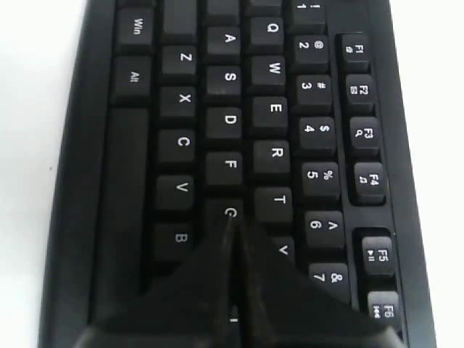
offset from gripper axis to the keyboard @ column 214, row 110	0.8cm left, 4.1cm up.
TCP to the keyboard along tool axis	4.3cm.
